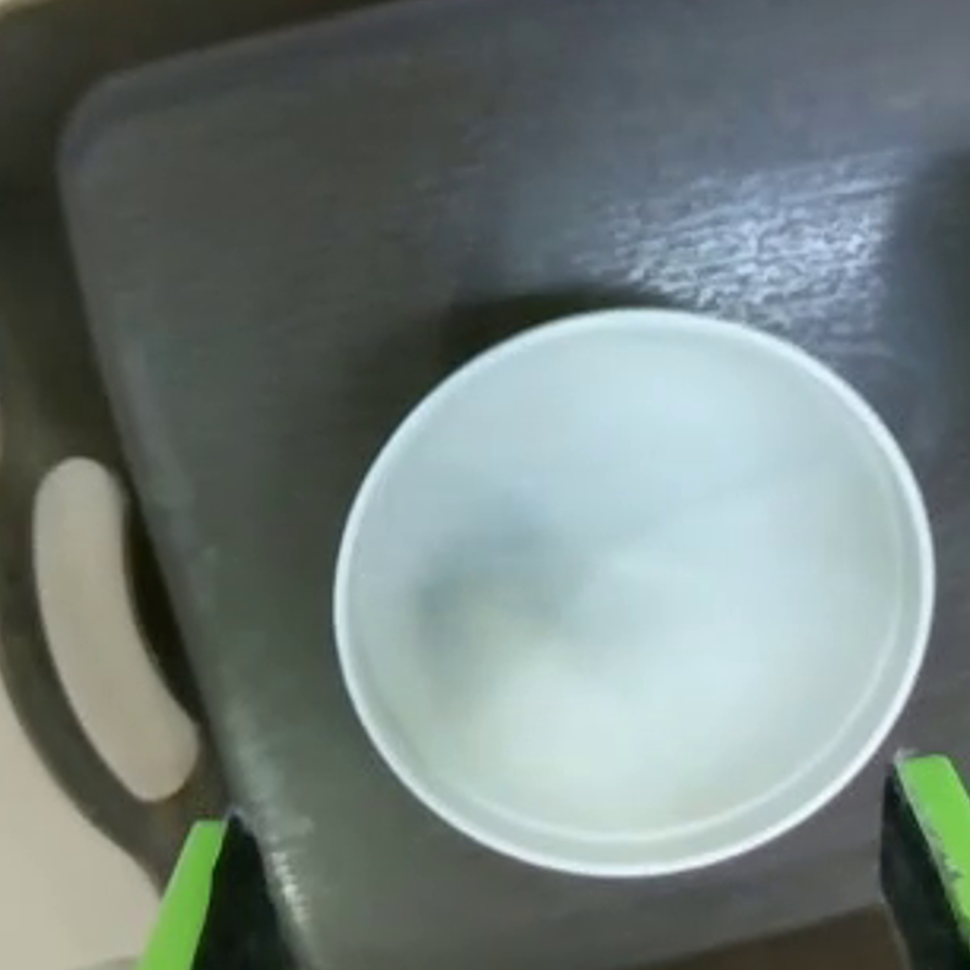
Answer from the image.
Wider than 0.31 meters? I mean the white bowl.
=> No.
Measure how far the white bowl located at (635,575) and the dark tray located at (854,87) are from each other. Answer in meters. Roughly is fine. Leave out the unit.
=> 0.13
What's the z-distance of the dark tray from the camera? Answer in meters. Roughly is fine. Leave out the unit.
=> 0.26
